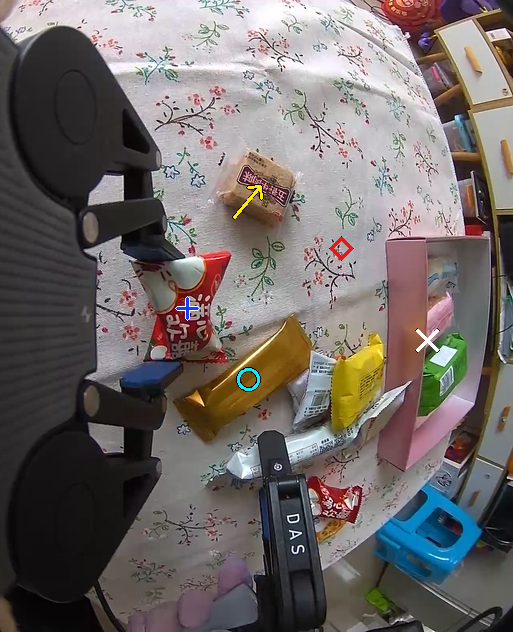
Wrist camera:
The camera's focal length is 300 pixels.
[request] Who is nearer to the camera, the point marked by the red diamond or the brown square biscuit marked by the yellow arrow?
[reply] The brown square biscuit marked by the yellow arrow.
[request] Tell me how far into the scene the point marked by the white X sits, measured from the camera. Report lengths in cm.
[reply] 25.4 centimeters.
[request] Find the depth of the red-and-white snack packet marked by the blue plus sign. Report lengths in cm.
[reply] 13.6 centimeters.
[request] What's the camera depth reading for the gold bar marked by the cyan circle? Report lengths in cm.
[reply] 19.1 centimeters.
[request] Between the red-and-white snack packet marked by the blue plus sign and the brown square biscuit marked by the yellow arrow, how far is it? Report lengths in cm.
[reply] 8.8 centimeters.
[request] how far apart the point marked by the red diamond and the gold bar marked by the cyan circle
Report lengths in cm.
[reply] 12.5 centimeters.
